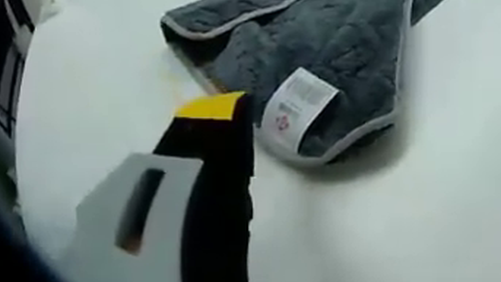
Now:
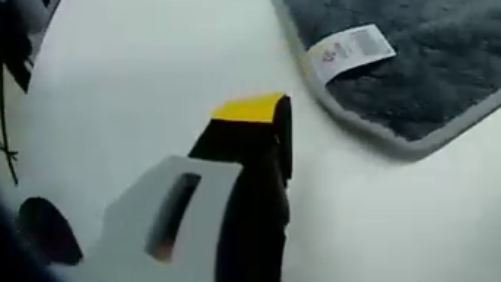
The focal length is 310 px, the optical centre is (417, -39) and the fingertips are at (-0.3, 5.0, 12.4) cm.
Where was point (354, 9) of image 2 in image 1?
[278, 66]
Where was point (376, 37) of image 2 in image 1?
[309, 80]
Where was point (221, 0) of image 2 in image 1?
[151, 97]
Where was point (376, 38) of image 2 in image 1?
[310, 81]
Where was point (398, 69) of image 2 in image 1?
[347, 102]
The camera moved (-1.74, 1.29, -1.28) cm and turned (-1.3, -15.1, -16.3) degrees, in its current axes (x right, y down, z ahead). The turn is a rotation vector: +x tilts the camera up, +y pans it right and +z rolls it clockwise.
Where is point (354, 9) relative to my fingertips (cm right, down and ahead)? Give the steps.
Same point in image 1: (278, 66)
Lens distortion: too large to triangulate
Depth ≈ 22.9 cm
Right of the camera ≈ -4.8 cm
Down from the camera ≈ 3.6 cm
From the fingertips = (right, down, depth) - fingertips = (-4.8, 3.6, 22.9) - (-0.3, 5.0, 12.4) = (-4.5, -1.4, 10.5) cm
If I closed now, would that point be between the fingertips? no
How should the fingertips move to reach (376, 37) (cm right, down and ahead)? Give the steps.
Same point in image 1: (309, 80)
Lens distortion: too large to triangulate
Depth ≈ 20.0 cm
Right of the camera = (x - centre x) · depth / focal length = (376 - 417) · 20.0 / 310 = -2.6 cm
Down from the camera = (y - centre y) · depth / focal length = (37 - (-39)) · 20.0 / 310 = 4.9 cm
From the fingertips = (right, down, depth) - fingertips = (-2.6, 4.9, 20.0) - (-0.3, 5.0, 12.4) = (-2.3, -0.1, 7.6) cm
If I closed now, would that point be between the fingertips? no
